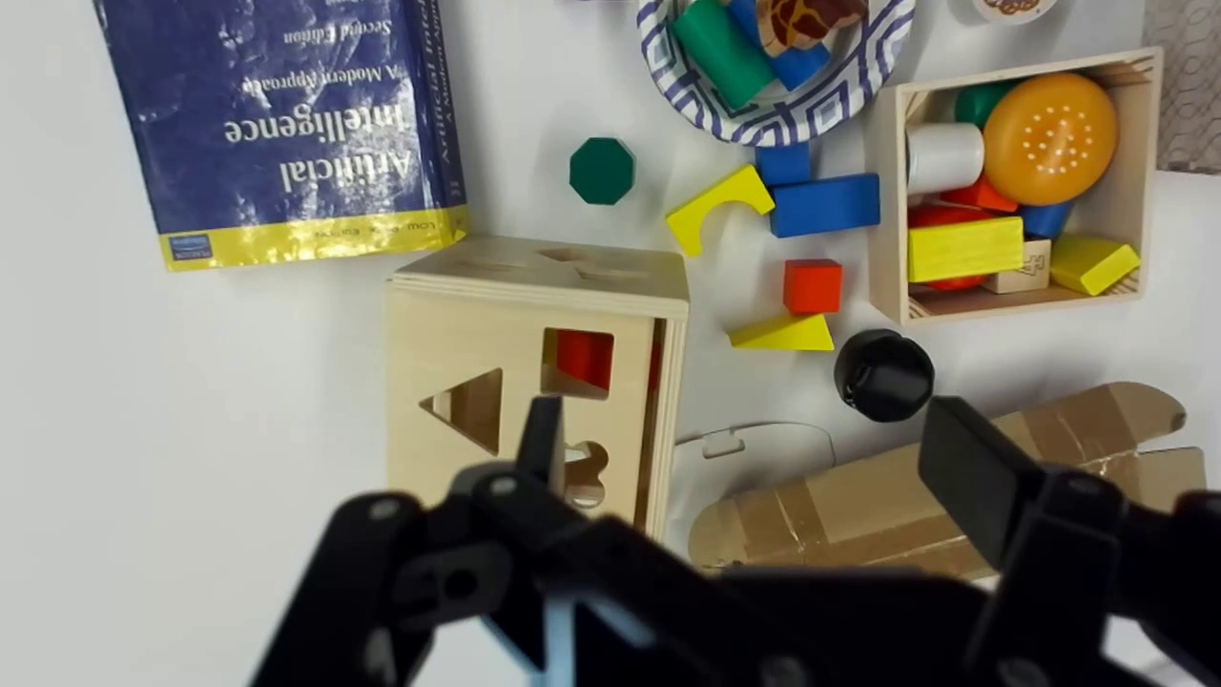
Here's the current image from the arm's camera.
Please compute the straight-line distance between the green block at pixel (599, 165) and the patterned bowl at pixel (782, 117). Reply in plain English.
Around 4.3 inches.

Give your best guess for how wide the green block at pixel (599, 165) is. Reply in plain English.
It's about 1.5 inches across.

distance from camera to the patterned bowl at pixel (782, 117)? Reply in plain English.
I'd estimate 15.9 inches.

So how far away from us is the green block at pixel (599, 165) in this picture? Reply in plain English.
Estimated at 16.0 inches.

